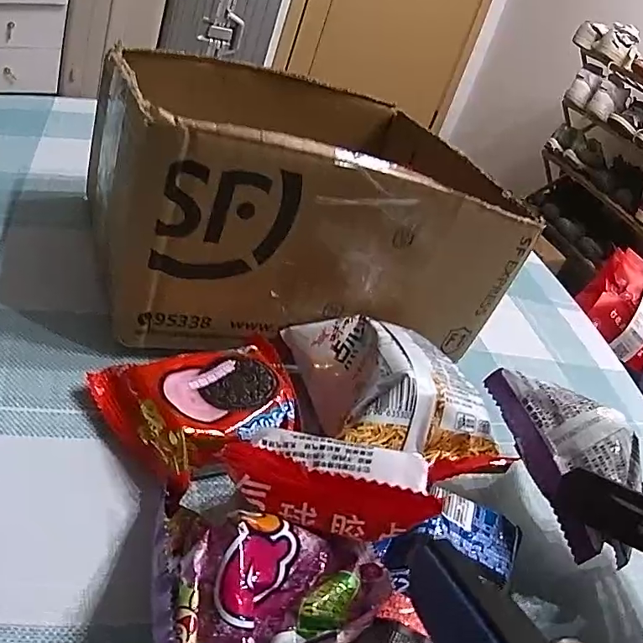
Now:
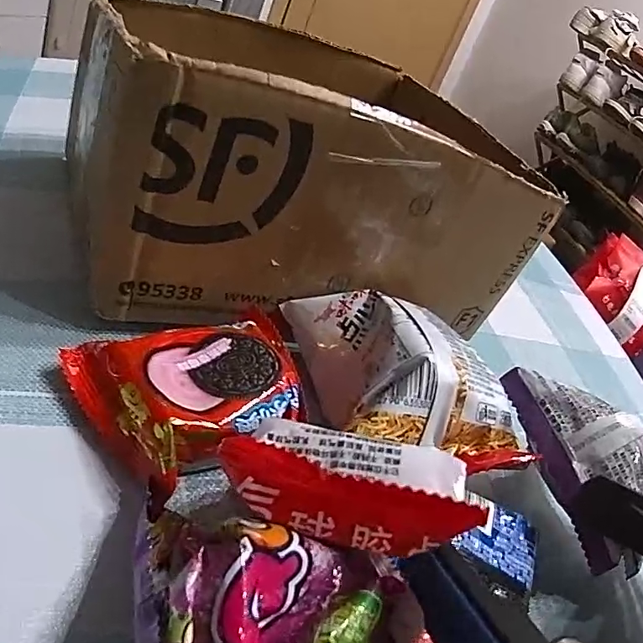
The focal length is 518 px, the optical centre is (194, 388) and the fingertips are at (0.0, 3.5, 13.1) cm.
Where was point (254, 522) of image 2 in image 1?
[251, 512]
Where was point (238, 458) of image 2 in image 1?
[237, 460]
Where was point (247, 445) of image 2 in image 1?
[244, 449]
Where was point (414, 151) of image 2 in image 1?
[393, 191]
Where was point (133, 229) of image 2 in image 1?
[150, 268]
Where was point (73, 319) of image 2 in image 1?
[98, 346]
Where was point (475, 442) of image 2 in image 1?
[455, 448]
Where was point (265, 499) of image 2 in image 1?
[259, 493]
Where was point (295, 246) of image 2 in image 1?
[291, 279]
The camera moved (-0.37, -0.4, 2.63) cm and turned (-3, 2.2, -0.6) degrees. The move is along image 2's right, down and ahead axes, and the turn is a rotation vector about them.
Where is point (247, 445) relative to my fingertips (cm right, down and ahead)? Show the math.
In image 1: (244, 449)
Lens distortion: small
Without the rotation = (244, 449) rotated by (3, -2.2, 0.6) degrees = (223, 422)
Shift in x = 223 − 247 = -24 px
Pixels from centre = 223 − 194 = 29 px
Depth = (focal length × move right − pixels from centre × move ahead) ÷ shift = (518 × (-0.37) − 29 × 2.63) ÷ (-24) = (-191.66 − 76.27) ÷ (-24) = -267.93 ÷ (-24) = 11.2 cm
Right of the camera = (x − centre x) × depth ÷ focal length = (247 − 194) × 11.2 ÷ 518 = 1.1 cm
Down from the camera = (y − centre y) × depth ÷ focal length = (445 − 388) × 11.2 ÷ 518 = 1.2 cm
Offset = (right, down, depth) − fingertips = (1.1, 1.2, 11.2) − (0.0, 3.5, 13.1) = (1.1, -2.3, -1.9) cm
If I closed now, would that point be between the fingertips? no
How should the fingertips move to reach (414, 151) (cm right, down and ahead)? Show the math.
In image 1: (393, 191)
Lens distortion: too large to triangulate
Depth by eye ≈ 15.1 cm
Right of the camera ≈ 7.5 cm
Down from the camera ≈ -8.0 cm
Offset = (right, down, depth) − fingertips = (7.5, -8.0, 15.1) − (0.0, 3.5, 13.1) = (7.5, -11.5, 2.0) cm
If I closed now, would that point be between the fingertips? no
